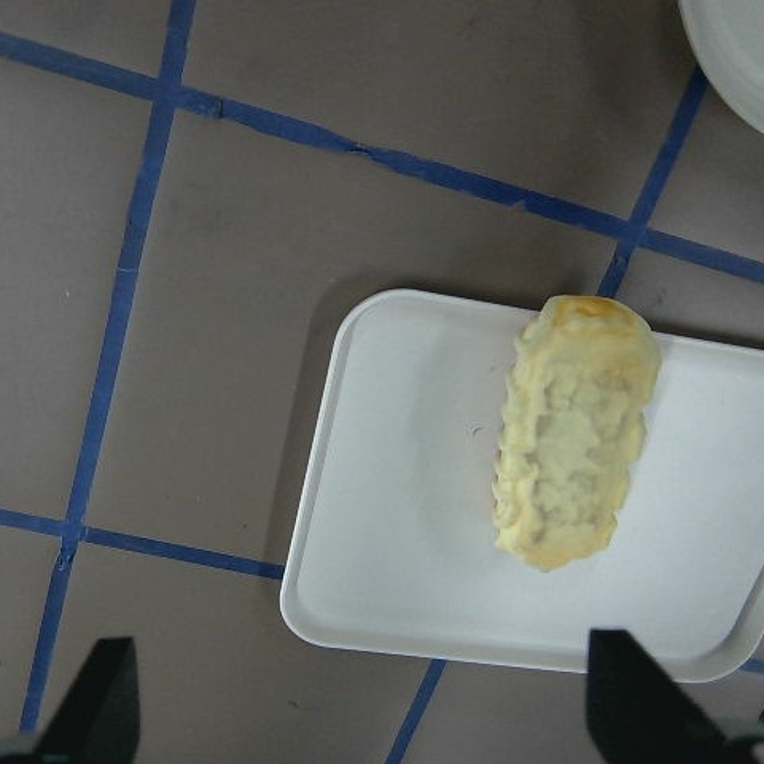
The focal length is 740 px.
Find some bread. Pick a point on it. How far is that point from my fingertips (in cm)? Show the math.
Where the fingertips would meet: at (356, 648), depth ≈ 16.0 cm
Bread: at (583, 374), depth ≈ 34.0 cm
Forward = object depth − fingertip depth = 34.0 − 16.0 = 18.0 cm
Right of the fingertips ≈ 11.7 cm
Down from the fingertips ≈ -6.1 cm
Distance = √(forward² + right² + down²) = √(18.0² + 11.7² + (-6.1)²) = 22.3 cm
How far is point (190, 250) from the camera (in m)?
0.357
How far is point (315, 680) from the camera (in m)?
0.459
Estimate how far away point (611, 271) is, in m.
0.375
